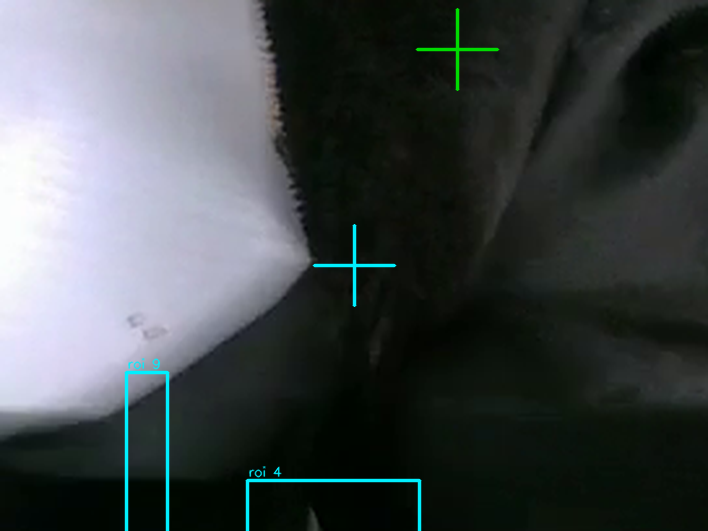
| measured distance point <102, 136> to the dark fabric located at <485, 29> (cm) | 8.3 |
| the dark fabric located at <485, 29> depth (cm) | 16.9 |
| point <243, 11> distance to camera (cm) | 20.1 |
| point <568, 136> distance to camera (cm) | 21.3 |
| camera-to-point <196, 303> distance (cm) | 23.2 |
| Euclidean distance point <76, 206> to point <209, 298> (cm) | 3.6 |
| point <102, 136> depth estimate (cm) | 20.8 |
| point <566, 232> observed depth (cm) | 22.4 |
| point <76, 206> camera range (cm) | 21.4 |
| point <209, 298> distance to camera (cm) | 23.2 |
